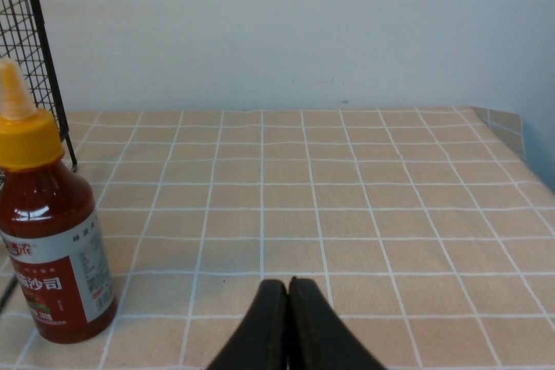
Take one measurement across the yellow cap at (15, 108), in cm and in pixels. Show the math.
Actual size ≈ 5.4 cm
Endpoints: (1, 58), (33, 167)
Size in the image = √((33 − 1)² + (167 − 58)²) = 114 px
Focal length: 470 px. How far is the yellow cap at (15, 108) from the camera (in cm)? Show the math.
Depth = focal length × actual size ÷ size in the image = 470 × 5.4 ÷ 114 = 22.3 cm
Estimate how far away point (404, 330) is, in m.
0.315
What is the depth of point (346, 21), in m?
0.552
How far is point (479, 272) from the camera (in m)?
0.364
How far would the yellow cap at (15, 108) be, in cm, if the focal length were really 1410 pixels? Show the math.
Depth = focal length × actual size ÷ size in the image = 1410 × 5.4 ÷ 114 = 66.8 cm
